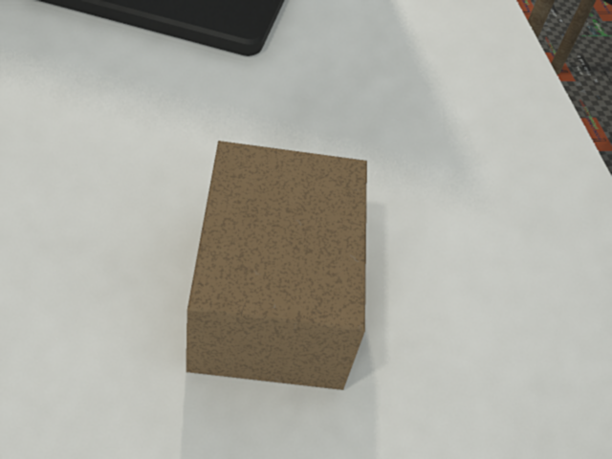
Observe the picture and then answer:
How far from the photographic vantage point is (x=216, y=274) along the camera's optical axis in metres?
0.288

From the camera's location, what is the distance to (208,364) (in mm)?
309

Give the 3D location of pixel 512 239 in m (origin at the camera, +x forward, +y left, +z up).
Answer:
(0.383, -0.102, -0.005)

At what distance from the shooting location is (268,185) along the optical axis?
319mm

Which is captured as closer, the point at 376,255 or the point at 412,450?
the point at 412,450

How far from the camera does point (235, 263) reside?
292 millimetres

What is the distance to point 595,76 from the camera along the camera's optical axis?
1.795 metres

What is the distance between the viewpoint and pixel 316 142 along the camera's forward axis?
1.334ft

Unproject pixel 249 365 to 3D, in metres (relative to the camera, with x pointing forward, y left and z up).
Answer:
(0.307, 0.023, -0.054)

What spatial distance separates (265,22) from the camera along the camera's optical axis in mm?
445

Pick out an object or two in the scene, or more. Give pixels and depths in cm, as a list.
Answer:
- box (280, 268): 29.3 cm

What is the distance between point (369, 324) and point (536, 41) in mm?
248

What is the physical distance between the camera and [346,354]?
29.6 cm

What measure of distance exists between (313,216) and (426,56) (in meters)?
0.195

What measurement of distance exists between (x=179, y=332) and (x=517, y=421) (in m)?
0.146

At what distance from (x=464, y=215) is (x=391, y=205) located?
37 millimetres

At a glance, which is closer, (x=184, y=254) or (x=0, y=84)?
(x=184, y=254)

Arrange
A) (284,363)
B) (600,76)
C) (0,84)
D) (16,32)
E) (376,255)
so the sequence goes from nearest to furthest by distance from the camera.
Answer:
(284,363)
(376,255)
(0,84)
(16,32)
(600,76)
